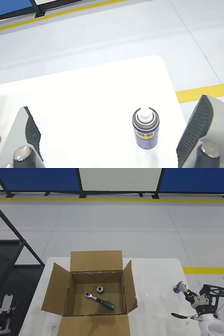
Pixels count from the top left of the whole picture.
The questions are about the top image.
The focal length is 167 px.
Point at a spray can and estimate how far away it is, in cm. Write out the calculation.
Position in the image: (145, 128)
Endpoints: (133, 128), (158, 128)
Size in the image = 158 - 133 = 25 px
Physical size ~ 4.1 cm
Distance from the camera = focal length * physical size / size in the image = 167 * 4.1 / 25 = 27.4 cm
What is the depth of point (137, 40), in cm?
153.5
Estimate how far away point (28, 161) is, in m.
0.075
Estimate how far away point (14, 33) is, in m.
2.015
